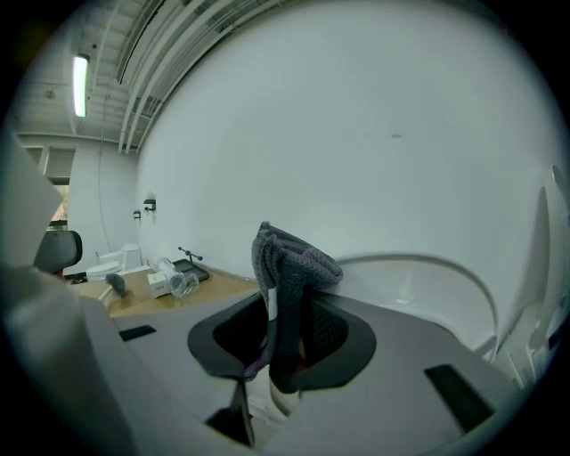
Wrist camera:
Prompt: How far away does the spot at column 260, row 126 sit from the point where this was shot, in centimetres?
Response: 39.3

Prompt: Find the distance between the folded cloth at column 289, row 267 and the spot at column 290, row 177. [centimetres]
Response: 31.5

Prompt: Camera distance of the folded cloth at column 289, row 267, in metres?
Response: 0.085

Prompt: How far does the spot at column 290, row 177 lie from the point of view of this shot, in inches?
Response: 14.1

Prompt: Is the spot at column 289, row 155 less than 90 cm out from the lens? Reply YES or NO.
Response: YES

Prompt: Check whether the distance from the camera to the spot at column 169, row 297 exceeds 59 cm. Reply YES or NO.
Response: NO

